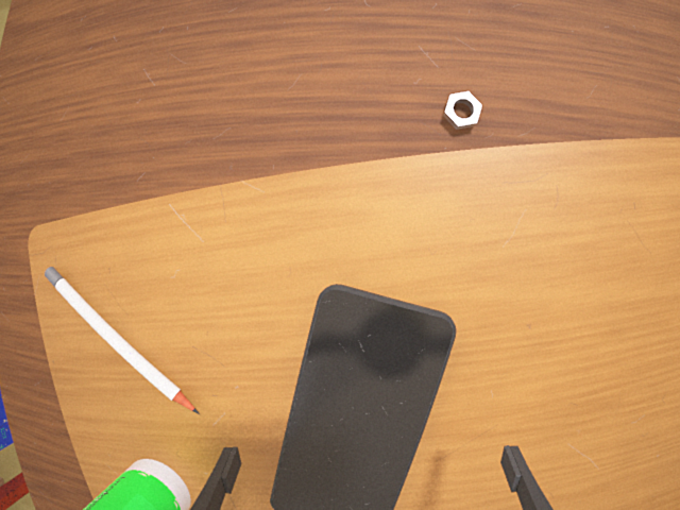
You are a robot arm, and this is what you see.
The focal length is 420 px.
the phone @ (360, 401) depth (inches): 8.1
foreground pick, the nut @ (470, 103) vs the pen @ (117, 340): nut
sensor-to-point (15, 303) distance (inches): 9.6
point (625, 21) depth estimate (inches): 7.1
